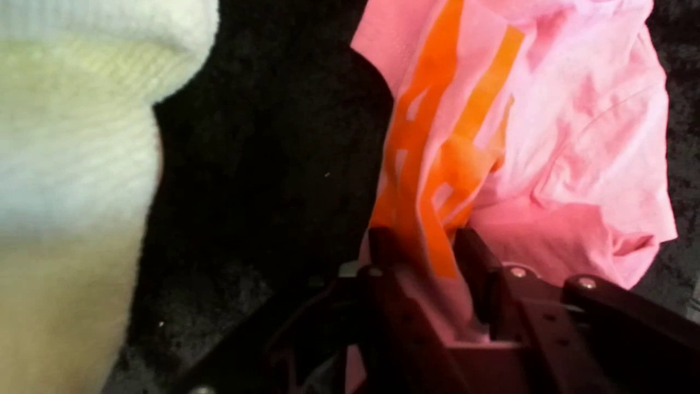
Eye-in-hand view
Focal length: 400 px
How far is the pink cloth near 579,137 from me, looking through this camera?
21.0 centimeters.
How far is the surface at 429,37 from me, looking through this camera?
15.6 centimeters.
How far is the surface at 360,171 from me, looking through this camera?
19.9 centimeters.
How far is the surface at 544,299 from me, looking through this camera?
10.8 centimeters.
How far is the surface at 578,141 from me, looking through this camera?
21.0 centimeters.
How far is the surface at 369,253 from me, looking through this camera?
15.2 centimeters.
